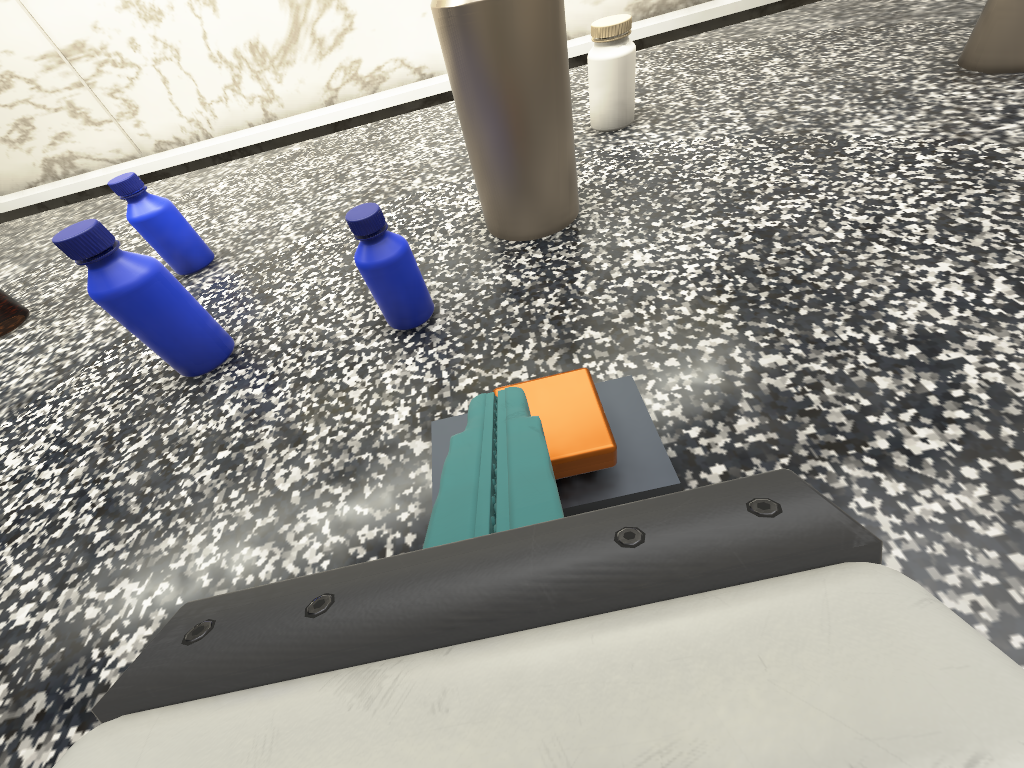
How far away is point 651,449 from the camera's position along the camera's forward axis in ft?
0.692

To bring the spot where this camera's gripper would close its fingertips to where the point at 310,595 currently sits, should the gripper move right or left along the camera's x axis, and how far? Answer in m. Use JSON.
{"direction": "left", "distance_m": 0.029}

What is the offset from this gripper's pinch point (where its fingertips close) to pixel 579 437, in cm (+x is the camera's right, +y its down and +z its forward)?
(3.5, 1.0, 0.6)

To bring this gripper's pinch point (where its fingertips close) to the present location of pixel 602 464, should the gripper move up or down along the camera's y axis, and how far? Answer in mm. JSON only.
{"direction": "down", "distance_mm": 23}

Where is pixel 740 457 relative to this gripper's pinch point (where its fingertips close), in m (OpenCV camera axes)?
(0.120, 0.023, 0.029)

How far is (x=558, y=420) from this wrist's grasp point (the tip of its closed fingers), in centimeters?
3.0

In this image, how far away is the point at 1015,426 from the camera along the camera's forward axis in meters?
0.198

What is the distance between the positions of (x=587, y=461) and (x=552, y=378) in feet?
0.159

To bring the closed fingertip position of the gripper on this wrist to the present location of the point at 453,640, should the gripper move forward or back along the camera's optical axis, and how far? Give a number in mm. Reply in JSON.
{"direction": "back", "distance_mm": 128}

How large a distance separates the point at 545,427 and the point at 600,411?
27mm

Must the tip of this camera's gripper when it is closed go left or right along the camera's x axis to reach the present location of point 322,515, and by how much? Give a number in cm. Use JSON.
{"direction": "left", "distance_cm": 10.3}

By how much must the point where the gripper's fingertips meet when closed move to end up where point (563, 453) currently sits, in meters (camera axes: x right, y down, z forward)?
(0.027, 0.017, 0.002)

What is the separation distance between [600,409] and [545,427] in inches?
1.07

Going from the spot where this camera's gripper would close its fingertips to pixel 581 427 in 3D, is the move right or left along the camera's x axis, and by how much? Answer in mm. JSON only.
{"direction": "right", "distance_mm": 36}

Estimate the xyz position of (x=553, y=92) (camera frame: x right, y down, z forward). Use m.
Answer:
(0.030, -0.212, 0.308)

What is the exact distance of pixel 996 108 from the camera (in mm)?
378

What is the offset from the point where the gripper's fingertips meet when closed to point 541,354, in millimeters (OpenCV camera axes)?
(24, -34, 103)

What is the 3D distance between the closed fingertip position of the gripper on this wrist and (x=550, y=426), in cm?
2.6

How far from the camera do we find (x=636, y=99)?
55.6 centimetres

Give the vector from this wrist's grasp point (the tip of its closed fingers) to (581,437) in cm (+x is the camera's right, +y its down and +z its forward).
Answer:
(3.5, 1.0, 0.5)
